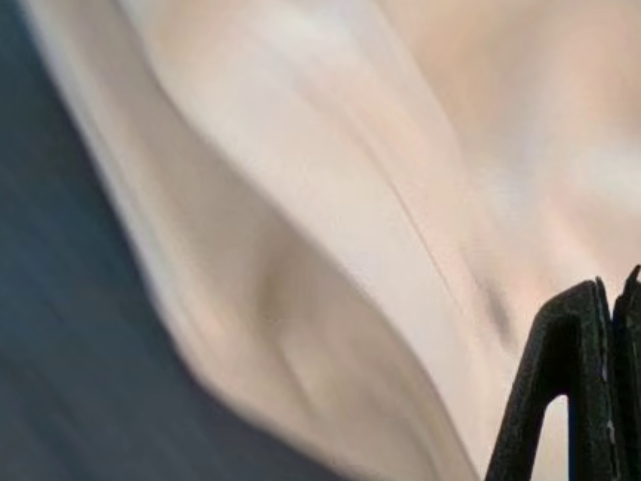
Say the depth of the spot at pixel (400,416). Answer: 197 mm.
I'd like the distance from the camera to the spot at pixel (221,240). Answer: 193 mm.
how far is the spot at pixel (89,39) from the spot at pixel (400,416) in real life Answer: 90 mm.
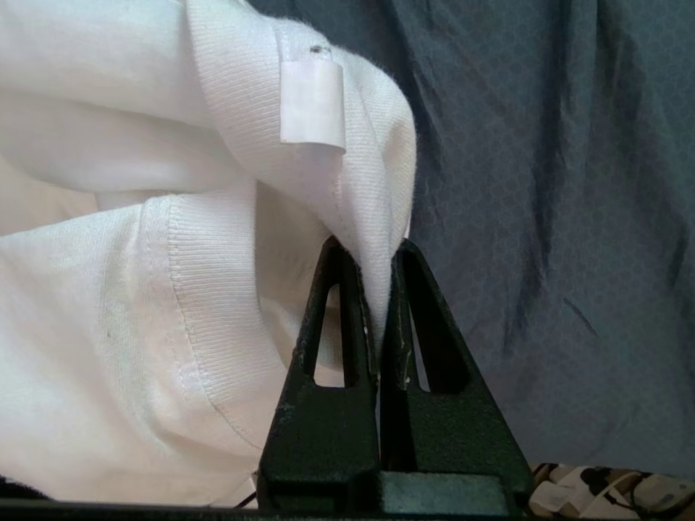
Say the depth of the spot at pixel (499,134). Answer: 252 mm.
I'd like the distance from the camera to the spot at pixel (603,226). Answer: 271 mm.
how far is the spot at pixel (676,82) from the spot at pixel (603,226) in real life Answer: 85 mm.
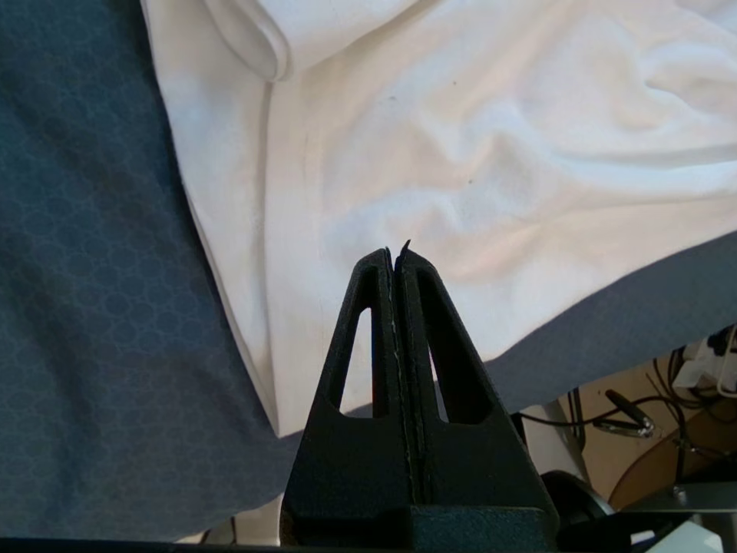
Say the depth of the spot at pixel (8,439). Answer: 146 mm.
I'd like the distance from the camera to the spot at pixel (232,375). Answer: 173 mm.
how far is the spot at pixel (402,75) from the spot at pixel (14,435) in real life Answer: 164 mm.
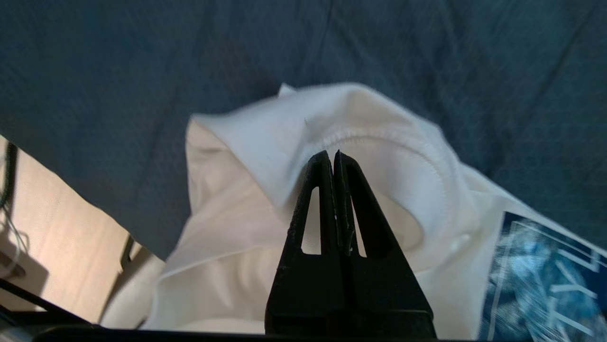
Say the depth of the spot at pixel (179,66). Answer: 195 mm.
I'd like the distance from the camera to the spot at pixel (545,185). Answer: 163 mm.
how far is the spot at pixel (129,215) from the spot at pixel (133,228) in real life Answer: 11 mm.
